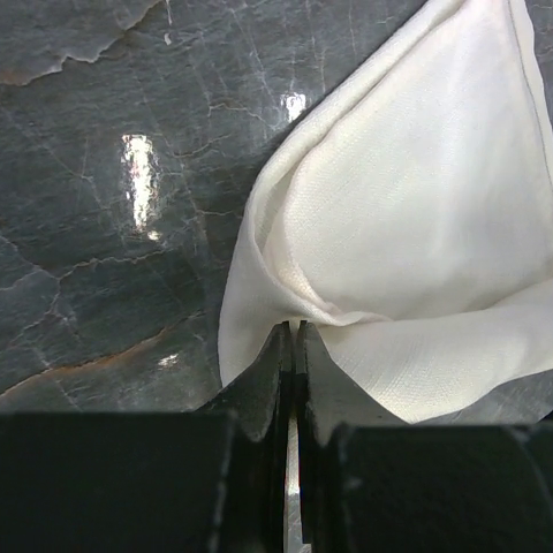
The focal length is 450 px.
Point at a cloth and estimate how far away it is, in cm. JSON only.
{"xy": [404, 227], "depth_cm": 18.6}
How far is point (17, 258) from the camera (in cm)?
10.7
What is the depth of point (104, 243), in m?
0.118
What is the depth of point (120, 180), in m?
0.115
